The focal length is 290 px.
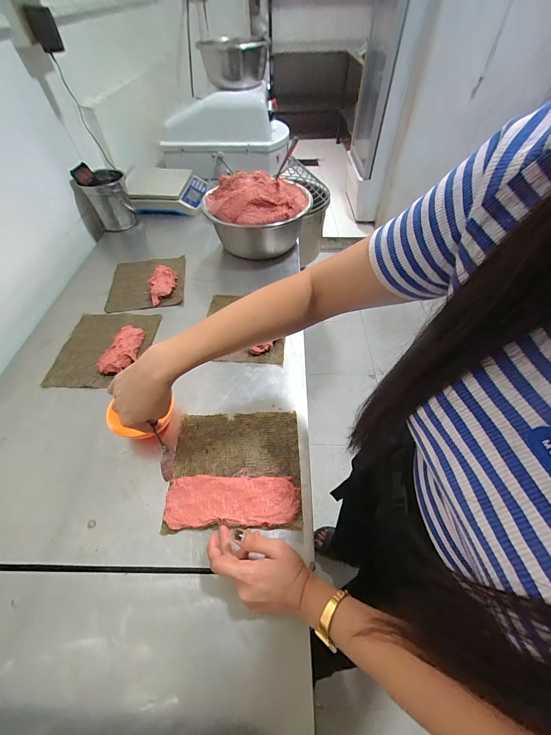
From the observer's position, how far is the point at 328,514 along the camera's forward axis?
3.765 ft

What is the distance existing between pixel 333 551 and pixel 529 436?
105.5 centimetres

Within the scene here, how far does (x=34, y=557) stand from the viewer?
392 millimetres

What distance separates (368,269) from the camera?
30.5 cm

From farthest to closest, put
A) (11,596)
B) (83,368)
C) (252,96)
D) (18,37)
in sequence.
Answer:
(252,96) > (18,37) > (83,368) > (11,596)

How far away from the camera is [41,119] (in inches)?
29.17

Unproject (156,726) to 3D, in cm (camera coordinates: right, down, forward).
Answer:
(-12.5, 37.8, 30.8)

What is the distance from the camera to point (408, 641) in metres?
0.240

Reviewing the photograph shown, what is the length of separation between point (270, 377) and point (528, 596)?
45.8 centimetres

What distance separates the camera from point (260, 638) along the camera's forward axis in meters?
0.343

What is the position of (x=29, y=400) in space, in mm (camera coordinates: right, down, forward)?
(-458, 61, 544)

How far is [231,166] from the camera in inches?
49.80

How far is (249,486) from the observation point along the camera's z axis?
43.5 cm

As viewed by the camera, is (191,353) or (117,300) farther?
(117,300)

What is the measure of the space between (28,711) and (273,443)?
1.338 feet

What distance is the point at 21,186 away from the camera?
2.411 ft

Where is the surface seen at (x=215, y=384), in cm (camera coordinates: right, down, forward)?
(-11.4, 3.3, 56.0)

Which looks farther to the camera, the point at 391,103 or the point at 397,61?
the point at 391,103

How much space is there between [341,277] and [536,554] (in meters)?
0.269

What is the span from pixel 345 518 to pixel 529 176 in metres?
1.124

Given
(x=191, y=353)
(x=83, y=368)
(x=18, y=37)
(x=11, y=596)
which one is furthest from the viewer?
(x=18, y=37)

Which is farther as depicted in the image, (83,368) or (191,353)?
(83,368)

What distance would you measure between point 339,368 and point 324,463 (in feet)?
1.688
